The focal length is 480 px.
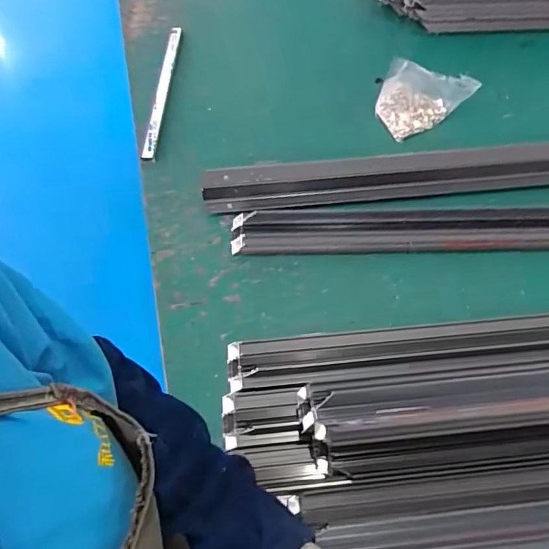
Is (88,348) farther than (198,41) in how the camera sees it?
No

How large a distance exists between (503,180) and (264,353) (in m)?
0.557

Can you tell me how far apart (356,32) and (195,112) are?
43.3 cm

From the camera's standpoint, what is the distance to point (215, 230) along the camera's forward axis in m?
0.843

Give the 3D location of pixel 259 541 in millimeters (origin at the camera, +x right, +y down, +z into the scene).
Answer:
(-11, 196, 349)

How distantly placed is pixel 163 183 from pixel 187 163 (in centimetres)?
5.9

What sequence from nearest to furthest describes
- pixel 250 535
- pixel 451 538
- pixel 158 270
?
1. pixel 250 535
2. pixel 451 538
3. pixel 158 270

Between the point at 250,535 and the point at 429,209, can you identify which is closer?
the point at 250,535

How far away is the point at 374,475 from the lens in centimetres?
59.9

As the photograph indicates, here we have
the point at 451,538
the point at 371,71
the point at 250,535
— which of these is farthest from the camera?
the point at 371,71

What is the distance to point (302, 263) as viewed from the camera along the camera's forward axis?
80.5cm

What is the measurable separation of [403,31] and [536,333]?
2.623 ft

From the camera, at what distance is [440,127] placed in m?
0.974

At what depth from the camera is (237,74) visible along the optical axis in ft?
3.435

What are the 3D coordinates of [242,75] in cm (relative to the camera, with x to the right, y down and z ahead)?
(-7.0, -43.5, 104.0)

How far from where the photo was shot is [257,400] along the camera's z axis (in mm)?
676

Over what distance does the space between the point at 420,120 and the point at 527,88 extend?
392 millimetres

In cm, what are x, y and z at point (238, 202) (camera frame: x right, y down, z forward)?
(-6.4, -12.9, 84.6)

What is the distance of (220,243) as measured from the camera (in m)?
0.831

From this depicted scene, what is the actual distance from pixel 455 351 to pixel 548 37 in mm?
872

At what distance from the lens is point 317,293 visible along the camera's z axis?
78.1 cm

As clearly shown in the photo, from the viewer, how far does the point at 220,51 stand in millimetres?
1094

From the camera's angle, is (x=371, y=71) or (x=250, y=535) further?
(x=371, y=71)
